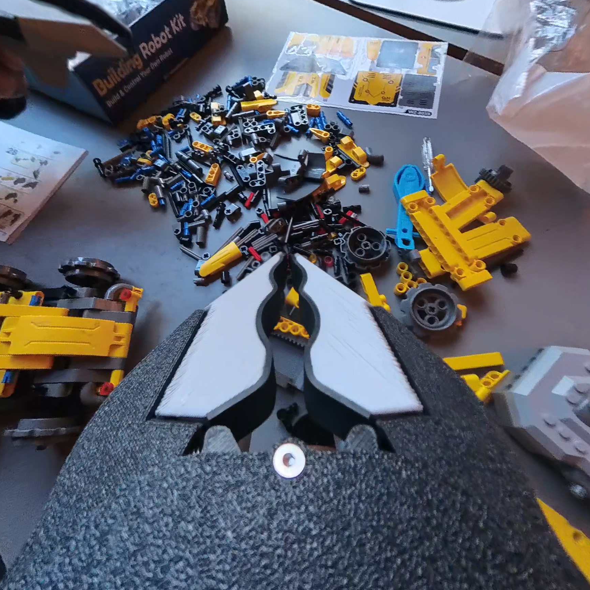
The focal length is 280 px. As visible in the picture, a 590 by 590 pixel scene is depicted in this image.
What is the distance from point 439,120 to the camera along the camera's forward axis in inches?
10.81

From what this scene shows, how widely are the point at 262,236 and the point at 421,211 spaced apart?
0.445 feet

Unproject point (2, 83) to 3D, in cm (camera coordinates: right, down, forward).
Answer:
(-25.3, -18.3, 22.7)

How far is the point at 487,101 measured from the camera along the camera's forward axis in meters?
0.28

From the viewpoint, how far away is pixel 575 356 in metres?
0.16

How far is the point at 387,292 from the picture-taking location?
0.22m

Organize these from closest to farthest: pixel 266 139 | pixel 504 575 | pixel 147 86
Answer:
pixel 504 575
pixel 266 139
pixel 147 86

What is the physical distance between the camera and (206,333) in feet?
0.28

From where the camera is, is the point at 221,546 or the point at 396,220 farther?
the point at 396,220

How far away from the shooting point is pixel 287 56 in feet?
1.08

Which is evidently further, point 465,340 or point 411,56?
point 411,56

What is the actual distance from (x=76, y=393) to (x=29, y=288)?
0.409 feet

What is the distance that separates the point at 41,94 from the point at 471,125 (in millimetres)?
510

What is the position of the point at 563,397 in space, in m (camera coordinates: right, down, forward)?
(0.145, 0.055, 0.153)

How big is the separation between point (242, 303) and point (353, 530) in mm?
70

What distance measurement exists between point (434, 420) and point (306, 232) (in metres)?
0.19

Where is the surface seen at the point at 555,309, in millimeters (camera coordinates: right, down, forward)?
(190, 10, 204)

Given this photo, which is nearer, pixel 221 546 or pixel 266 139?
pixel 221 546

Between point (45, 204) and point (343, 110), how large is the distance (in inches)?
12.87

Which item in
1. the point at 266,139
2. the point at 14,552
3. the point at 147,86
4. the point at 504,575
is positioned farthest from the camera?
the point at 147,86

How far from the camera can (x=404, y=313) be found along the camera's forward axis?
21.1cm

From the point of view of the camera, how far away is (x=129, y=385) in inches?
2.76

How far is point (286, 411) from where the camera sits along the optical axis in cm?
18.7
